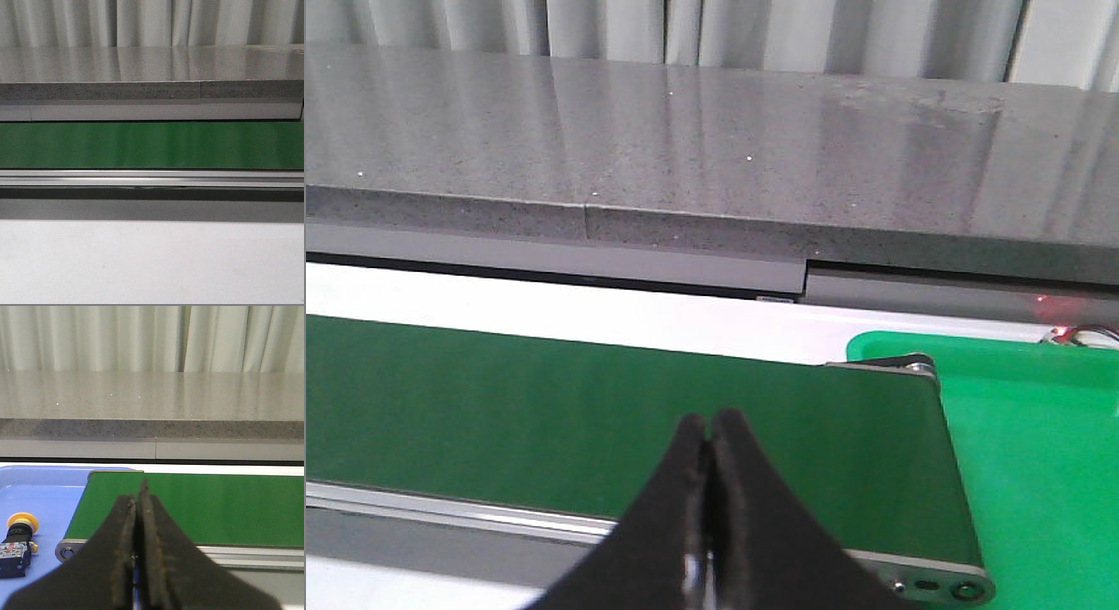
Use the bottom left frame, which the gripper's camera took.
(1) So how far away from us is the surface at (76,337) in this picture? Tell me briefly.
Solution: Close to 111.6 centimetres.
(2) Along the viewing direction, how far away is the button @ (15,542)? Tell me briefly.
Solution: Its depth is about 35.2 centimetres.
(3) Please compute the straight-line distance between the surface at (76,337) and the button @ (15,542). Tell me briefly.
Solution: Just about 94.2 centimetres.
(4) How far does the surface at (266,555) lie from the point of view of this shot? Tell me briefly.
Solution: Close to 30.8 centimetres.
